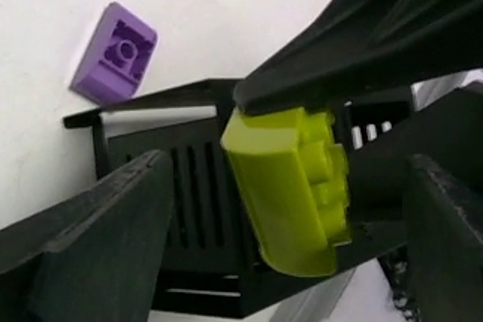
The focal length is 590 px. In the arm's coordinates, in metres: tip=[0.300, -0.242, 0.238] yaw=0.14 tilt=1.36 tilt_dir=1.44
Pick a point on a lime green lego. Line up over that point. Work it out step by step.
Lime green lego: at (289, 165)
Going straight down, the gripper lands at: (284, 166)
Error right in the image ≈ -0.019 m
Error up in the image ≈ -0.006 m
Image right, in the arm's axes = (cos(yaw), sin(yaw)) = (cos(0.14), sin(0.14)) = (0.990, 0.140)
Image up, in the arm's axes = (-sin(yaw), cos(yaw)) = (-0.140, 0.990)
Move = error right · image right + error up · image up = -0.019 · (0.990, 0.140) + (-0.006) · (-0.140, 0.990) = (-0.018, -0.009) m
Target = tip + move = (0.300, -0.242) + (-0.018, -0.009) = (0.282, -0.251) m
Distance to move = √((-0.018)² + (-0.009)²) = 0.02012 m
Lined up before the move (within 0.02 m)? 0.02012 ≥ 0.02, so no
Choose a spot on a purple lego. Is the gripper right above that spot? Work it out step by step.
Purple lego: at (123, 45)
Going straight down, the gripper lands at: (284, 166)
Error right in the image ≈ 0.077 m (measured parallel to the ground, though from here the point appears left of the landing spot)
Error up in the image ≈ 0.120 m
Image right, in the arm's axes = (cos(yaw), sin(yaw)) = (cos(0.14), sin(0.14)) = (0.990, 0.140)
Image up, in the arm's axes = (-sin(yaw), cos(yaw)) = (-0.140, 0.990)
Move = error right · image right + error up · image up = 0.077 · (0.990, 0.140) + 0.120 · (-0.140, 0.990) = (0.059, 0.130) m
Target = tip + move = (0.300, -0.242) + (0.059, 0.130) = (0.359, -0.112) m
Distance to move = √(0.059² + 0.130²) = 0.143 m
Lined up (within 0.02 m)? 0.143 ≥ 0.02, so no
